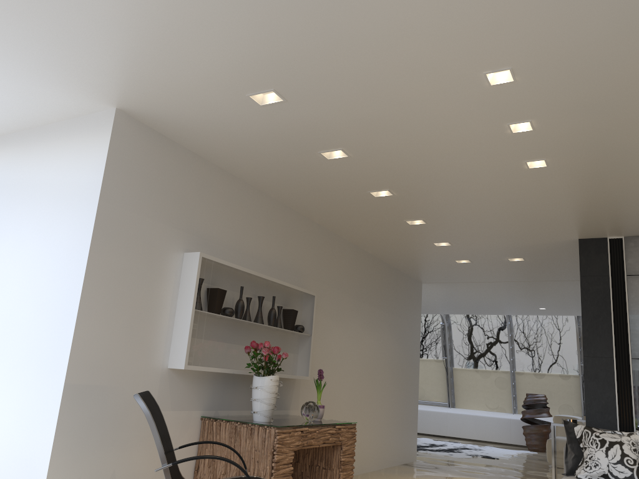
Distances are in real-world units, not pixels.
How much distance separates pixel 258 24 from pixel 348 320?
4.73 metres

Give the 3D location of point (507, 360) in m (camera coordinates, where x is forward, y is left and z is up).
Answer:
(13.68, -4.65, -2.99)

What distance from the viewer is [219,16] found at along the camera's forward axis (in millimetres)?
2883

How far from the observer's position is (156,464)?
13.6 ft

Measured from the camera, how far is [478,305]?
11.6m

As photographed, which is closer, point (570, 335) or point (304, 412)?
point (304, 412)

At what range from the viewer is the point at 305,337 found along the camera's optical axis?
19.0 ft

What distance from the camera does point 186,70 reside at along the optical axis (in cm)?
343

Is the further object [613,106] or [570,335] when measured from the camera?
[570,335]

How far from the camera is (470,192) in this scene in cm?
510

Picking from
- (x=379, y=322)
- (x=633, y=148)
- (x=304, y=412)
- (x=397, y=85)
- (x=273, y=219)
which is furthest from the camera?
(x=379, y=322)

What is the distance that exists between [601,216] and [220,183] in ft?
12.2

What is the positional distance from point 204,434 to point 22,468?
4.57 ft

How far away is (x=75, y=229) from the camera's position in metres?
3.86

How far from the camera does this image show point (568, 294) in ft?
31.4

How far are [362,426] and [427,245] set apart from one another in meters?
2.51

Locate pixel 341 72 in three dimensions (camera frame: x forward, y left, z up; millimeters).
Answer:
(3304, -132, 1000)

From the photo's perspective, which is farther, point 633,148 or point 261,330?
point 261,330

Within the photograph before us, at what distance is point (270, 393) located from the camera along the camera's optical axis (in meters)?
4.49

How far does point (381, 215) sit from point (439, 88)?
106 inches

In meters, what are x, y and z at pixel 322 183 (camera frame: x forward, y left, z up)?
(5.17, -0.03, 0.53)

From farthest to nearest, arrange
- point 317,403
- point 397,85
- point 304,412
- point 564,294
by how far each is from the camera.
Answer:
point 564,294, point 317,403, point 304,412, point 397,85

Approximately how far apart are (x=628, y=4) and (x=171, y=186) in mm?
3292
